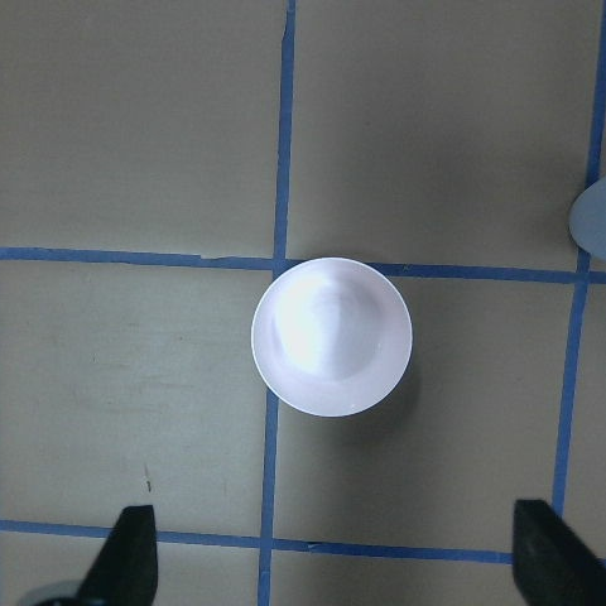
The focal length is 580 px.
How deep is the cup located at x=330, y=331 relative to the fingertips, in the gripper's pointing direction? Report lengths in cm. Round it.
About 31 cm

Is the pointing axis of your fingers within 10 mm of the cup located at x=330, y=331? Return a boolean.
False

